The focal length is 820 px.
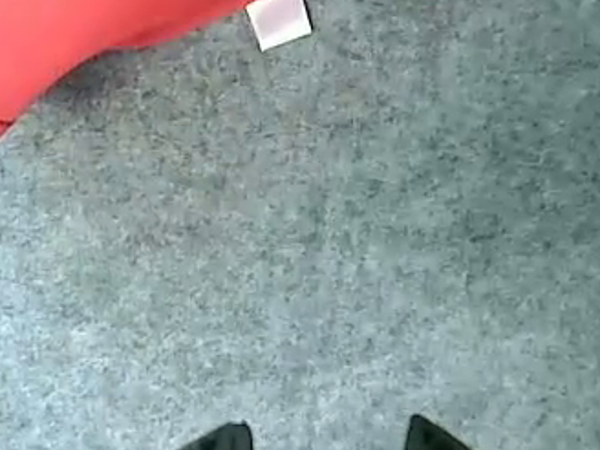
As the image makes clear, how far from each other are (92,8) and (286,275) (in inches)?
3.32

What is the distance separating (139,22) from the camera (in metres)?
0.174

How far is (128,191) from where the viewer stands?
0.224 m

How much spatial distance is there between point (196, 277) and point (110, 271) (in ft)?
0.078

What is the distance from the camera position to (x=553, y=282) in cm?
21.5

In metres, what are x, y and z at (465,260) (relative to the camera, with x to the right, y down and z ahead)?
(0.043, 0.009, 0.216)

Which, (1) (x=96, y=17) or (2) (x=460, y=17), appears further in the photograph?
(2) (x=460, y=17)

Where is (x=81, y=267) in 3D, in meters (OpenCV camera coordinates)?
(-0.060, 0.012, 0.226)

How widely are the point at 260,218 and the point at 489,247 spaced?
0.199 ft

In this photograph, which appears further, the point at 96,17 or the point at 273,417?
the point at 273,417

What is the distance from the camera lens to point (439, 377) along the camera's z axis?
0.217 meters

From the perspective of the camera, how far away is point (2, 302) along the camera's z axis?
228 mm

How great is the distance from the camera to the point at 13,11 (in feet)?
0.561

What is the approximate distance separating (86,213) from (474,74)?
109 mm

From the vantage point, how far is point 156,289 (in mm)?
224

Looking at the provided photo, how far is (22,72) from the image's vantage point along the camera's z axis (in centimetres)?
16.9

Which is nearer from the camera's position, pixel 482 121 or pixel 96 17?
pixel 96 17

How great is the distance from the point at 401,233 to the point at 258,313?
0.044m

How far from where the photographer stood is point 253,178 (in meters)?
0.221

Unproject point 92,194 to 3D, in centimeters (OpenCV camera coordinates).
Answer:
(-5.6, -0.8, 22.5)
